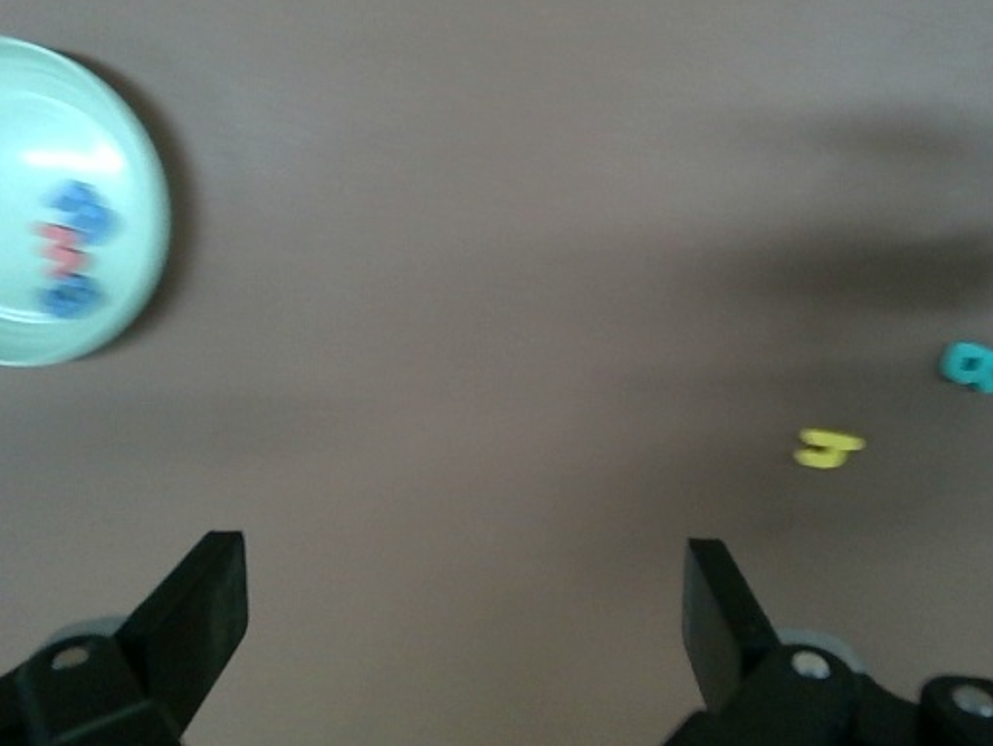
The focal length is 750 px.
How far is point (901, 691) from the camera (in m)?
0.512
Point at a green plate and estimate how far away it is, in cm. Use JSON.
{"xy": [31, 202], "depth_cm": 46.9}
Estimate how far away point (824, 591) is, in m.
0.502
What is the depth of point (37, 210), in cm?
46.9
